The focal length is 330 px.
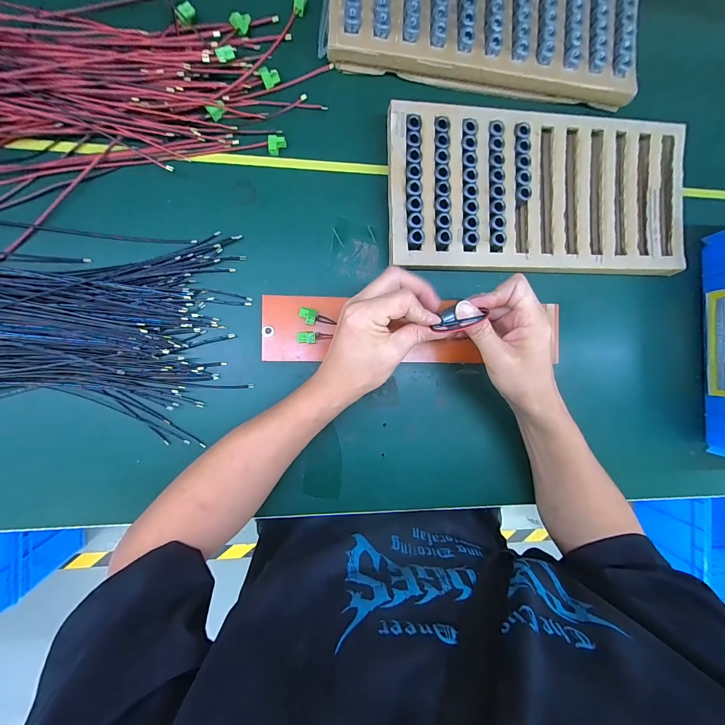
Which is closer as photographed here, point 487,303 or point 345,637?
point 345,637

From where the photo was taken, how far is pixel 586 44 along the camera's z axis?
0.38 meters

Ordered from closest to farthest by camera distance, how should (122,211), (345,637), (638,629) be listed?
(345,637) < (638,629) < (122,211)

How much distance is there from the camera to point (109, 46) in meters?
0.34

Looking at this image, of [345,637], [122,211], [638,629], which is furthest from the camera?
[122,211]

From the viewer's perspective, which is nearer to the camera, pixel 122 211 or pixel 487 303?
pixel 487 303

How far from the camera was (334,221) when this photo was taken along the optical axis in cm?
37.8

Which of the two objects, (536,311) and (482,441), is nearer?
(536,311)

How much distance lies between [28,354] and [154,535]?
0.719ft

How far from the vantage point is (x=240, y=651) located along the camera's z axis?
0.21 metres

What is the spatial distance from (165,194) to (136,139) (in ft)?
0.20

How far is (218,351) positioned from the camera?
362 mm

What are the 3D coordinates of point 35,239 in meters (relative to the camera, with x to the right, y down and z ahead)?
(-0.335, -0.126, 0.338)

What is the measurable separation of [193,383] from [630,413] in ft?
1.88

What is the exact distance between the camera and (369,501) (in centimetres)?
39.0

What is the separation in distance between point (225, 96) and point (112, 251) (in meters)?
0.20

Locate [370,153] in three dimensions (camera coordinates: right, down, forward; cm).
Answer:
(0.9, -24.4, 38.5)

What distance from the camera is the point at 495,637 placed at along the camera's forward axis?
21.6 cm

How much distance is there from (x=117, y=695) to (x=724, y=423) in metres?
0.62

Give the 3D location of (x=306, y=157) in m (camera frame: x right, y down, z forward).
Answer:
(-0.064, -0.235, 0.379)

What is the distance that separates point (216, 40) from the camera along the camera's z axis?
0.35 m

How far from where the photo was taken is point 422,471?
1.301 feet

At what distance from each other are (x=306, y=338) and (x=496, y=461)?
0.27 m
